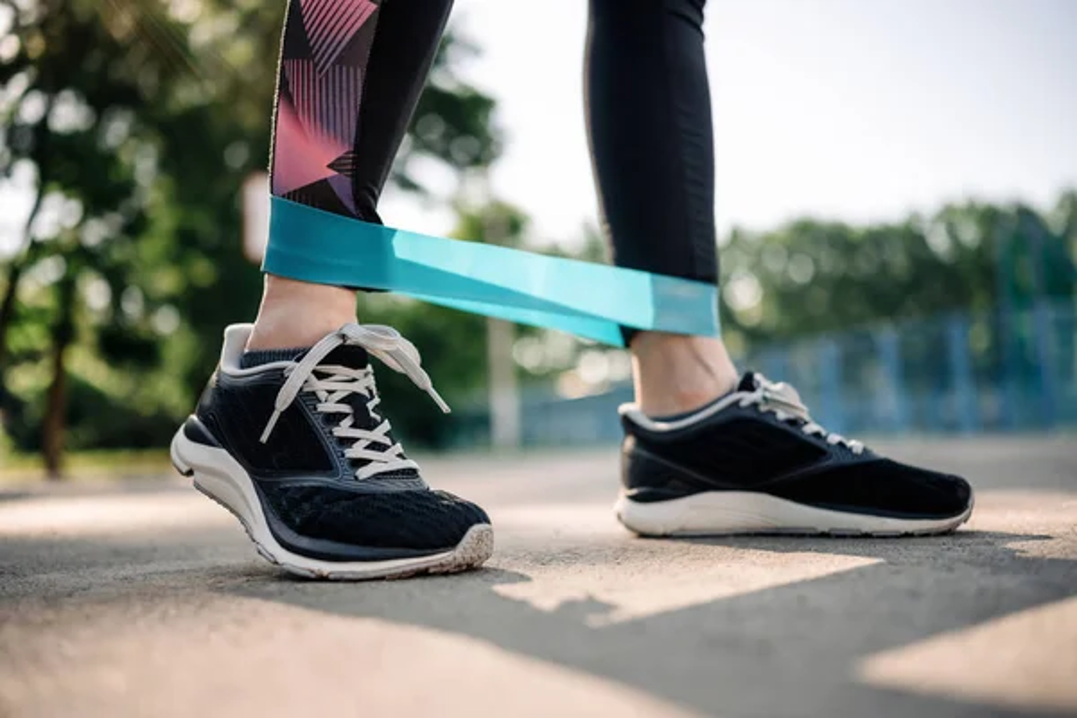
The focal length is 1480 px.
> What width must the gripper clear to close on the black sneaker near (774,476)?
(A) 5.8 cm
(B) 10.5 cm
B
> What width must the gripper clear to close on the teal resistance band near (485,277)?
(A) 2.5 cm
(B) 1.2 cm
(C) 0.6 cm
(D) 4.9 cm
D
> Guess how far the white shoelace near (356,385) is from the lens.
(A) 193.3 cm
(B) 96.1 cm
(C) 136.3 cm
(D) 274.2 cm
B
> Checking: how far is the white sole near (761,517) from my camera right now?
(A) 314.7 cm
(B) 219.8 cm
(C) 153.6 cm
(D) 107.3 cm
D
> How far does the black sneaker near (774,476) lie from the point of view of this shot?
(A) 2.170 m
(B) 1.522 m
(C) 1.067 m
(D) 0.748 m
C
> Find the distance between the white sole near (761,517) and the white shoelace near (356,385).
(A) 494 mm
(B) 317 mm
B
